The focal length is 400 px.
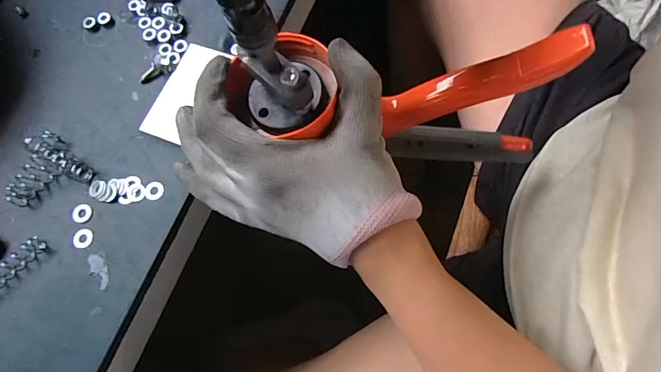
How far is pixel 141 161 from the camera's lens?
0.270 meters

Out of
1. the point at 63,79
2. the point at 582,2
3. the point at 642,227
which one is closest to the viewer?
the point at 642,227

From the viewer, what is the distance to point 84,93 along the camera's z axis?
0.939ft

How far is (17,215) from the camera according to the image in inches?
10.49

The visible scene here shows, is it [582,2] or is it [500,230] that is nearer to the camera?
[582,2]

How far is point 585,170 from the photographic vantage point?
0.284m

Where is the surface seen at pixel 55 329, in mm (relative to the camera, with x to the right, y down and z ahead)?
(-167, 87, 242)

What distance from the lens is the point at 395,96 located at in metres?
0.238

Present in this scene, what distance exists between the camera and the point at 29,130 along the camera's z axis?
0.285 meters

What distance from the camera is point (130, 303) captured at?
0.242 m

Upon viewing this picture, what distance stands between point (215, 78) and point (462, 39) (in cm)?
31.9

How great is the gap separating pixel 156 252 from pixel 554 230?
0.883 feet

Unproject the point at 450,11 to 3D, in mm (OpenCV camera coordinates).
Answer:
(126, -183, 423)

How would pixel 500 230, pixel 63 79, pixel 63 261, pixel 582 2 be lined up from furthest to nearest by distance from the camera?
pixel 500 230, pixel 582 2, pixel 63 79, pixel 63 261

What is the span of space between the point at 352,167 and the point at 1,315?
0.234 m

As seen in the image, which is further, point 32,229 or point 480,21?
point 480,21

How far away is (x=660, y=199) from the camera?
218mm

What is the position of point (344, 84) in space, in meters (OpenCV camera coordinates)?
(0.007, -0.050, 0.200)

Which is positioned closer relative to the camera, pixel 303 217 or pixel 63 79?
pixel 303 217

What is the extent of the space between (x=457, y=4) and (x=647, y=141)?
0.790 ft

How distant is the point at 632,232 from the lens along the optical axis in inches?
9.44

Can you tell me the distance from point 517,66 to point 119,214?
249mm
